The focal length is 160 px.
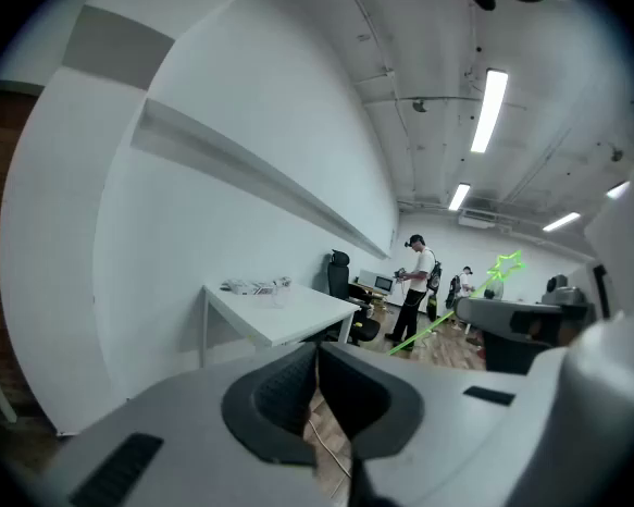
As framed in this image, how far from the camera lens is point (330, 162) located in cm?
134.1

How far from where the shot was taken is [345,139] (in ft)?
4.92

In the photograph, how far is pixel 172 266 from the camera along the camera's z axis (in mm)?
652

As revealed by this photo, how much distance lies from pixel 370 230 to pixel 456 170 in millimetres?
2484

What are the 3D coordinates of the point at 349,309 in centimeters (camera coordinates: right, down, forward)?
(20.9, 35.7, 100.3)

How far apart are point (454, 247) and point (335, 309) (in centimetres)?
510.1

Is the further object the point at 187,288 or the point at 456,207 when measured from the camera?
the point at 456,207

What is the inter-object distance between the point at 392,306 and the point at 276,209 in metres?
4.52

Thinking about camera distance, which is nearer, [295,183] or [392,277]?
[295,183]

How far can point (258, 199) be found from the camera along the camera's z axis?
102.9 cm

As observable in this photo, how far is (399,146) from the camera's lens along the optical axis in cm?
242.6

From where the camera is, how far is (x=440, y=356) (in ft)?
6.21

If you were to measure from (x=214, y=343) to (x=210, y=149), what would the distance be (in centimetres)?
113.2

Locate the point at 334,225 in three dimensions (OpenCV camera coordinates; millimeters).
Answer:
(207, -330, 1928)

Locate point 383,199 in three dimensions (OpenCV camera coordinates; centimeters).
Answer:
(129.7, -105.9, 302.4)

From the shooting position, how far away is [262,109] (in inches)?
28.43

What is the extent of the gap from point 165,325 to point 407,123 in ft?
11.94

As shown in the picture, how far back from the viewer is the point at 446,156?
2.42 m

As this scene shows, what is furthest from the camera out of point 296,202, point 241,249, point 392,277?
point 392,277

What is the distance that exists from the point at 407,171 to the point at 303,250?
3.06 metres

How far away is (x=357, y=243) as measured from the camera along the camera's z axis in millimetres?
2658

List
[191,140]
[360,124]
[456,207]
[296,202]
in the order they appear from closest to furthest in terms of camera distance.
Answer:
1. [191,140]
2. [296,202]
3. [360,124]
4. [456,207]
